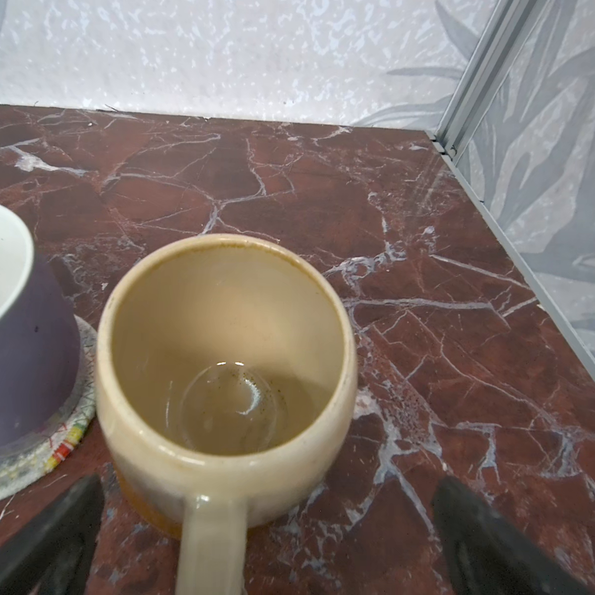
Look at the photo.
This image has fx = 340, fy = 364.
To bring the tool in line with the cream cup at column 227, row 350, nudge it left.
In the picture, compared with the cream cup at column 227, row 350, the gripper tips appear lower.
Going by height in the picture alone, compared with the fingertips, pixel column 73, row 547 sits lower.
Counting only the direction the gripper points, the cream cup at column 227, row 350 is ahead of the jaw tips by 4 inches.
